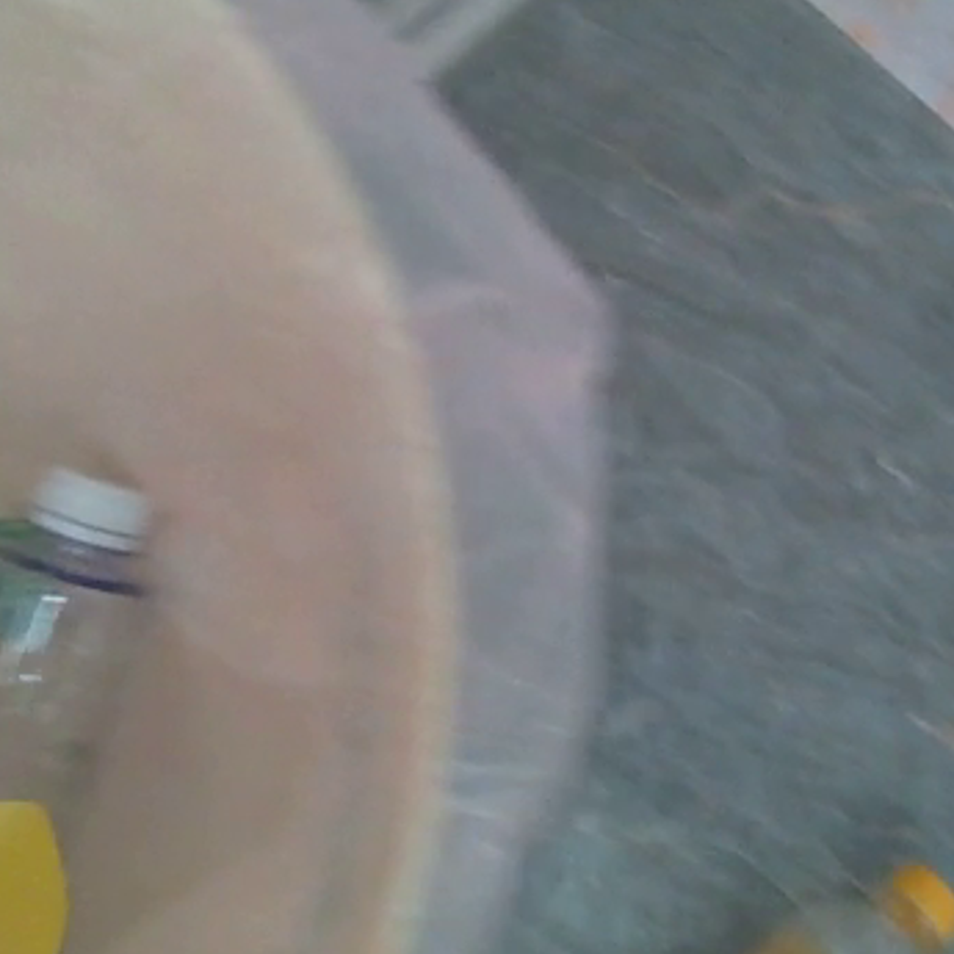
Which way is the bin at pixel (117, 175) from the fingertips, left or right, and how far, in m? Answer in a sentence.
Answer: The lateral move that lines the hand up with the bin at pixel (117, 175) is 0.079 m to the left.
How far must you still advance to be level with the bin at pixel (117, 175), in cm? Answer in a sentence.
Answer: The forward distance from the fingertips along the gripper's axis to the bin at pixel (117, 175) is 11.3 cm.
